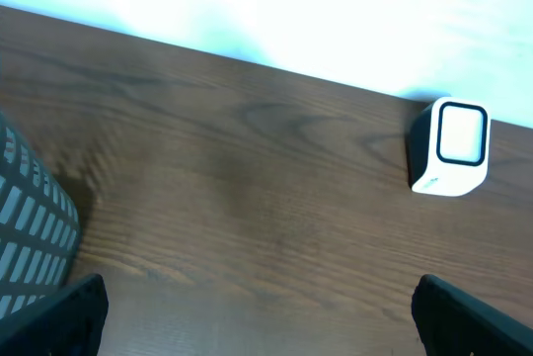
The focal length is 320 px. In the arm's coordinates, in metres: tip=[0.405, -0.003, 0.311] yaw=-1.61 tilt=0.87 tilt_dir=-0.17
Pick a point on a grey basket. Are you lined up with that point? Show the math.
Grey basket: at (10, 217)
Going straight down, the gripper lands at: (216, 308)
Offset right in the image ≈ -0.156 m
Offset up in the image ≈ 0.055 m
Image right, in the arm's axes = (cos(yaw), sin(yaw)) = (cos(-1.61), sin(-1.61)) = (-0.039, -0.999)
Image up, in the arm's axes = (-sin(yaw), cos(yaw)) = (0.999, -0.039)
Move = offset right × image right + offset up × image up = -0.156 × (-0.039, -0.999) + 0.055 × (0.999, -0.039) = (0.061, 0.154) m
Target = tip + move = (0.405, -0.003) + (0.061, 0.154) = (0.466, 0.151) m
Distance to move = √(0.061² + 0.154²) = 0.166 m
Lined up (within 0.02 m)? 0.166 ≥ 0.02, so no
